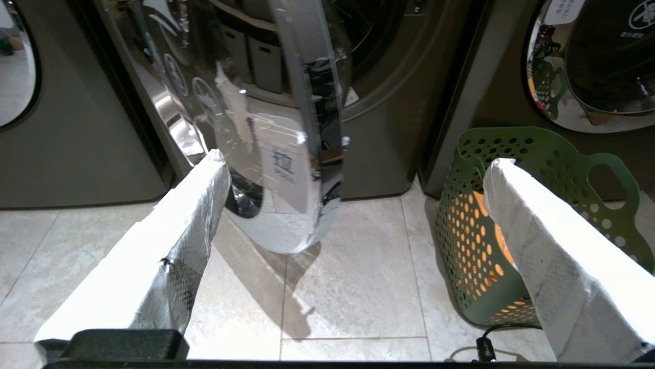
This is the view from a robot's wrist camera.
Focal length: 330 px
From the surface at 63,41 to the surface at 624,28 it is 99.6 cm.
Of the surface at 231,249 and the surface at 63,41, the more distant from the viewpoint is the surface at 231,249.
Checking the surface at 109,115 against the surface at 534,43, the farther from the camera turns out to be the surface at 109,115.
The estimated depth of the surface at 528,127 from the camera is 73.2 cm.
